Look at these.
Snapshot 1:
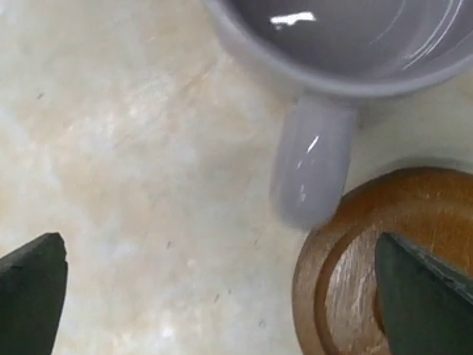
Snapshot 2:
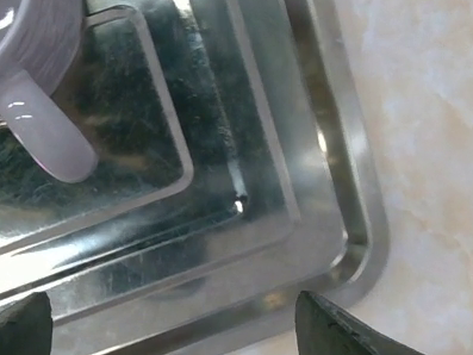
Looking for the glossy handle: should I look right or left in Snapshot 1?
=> right
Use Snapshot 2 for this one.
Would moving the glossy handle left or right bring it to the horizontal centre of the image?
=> right
